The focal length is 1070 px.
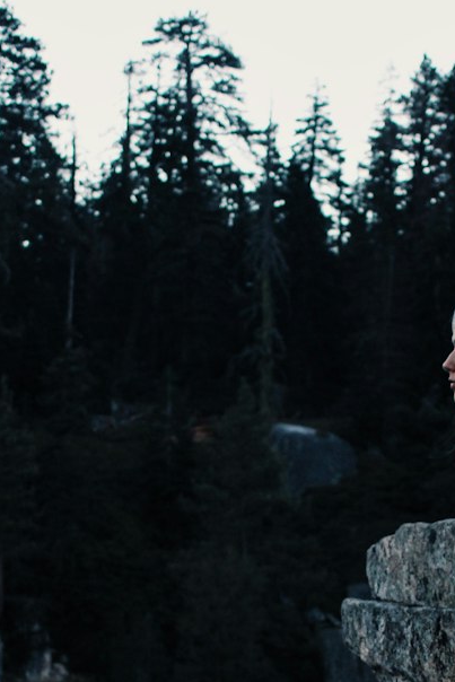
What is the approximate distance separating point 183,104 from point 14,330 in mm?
18488

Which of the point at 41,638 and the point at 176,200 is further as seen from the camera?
the point at 176,200

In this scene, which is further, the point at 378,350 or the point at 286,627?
the point at 378,350

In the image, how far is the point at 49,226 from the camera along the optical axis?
1752 inches

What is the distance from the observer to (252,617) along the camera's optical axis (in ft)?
94.6

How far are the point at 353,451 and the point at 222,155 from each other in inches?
718

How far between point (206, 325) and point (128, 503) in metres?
14.0

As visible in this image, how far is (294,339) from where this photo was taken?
49594 millimetres

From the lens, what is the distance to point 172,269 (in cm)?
4852

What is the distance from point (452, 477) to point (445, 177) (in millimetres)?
22547

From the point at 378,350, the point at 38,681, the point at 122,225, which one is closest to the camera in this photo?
the point at 38,681

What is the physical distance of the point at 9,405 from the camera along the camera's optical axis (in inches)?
1258

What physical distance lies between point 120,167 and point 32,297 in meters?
12.5

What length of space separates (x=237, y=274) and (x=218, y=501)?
68.7ft

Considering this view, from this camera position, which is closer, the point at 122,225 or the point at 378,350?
the point at 378,350

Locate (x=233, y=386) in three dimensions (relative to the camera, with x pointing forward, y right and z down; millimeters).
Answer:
(45934, 253, 1974)

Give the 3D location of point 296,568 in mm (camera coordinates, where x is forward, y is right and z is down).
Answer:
(32289, 2105, 6959)

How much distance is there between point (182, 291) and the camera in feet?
160

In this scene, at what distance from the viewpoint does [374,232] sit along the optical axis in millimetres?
49420

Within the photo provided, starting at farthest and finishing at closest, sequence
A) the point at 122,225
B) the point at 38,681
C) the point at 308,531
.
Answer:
the point at 122,225 > the point at 308,531 > the point at 38,681

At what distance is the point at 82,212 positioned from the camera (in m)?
57.3

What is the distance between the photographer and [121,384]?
4649cm

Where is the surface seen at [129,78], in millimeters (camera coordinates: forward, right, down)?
(59509, -5038, -13461)
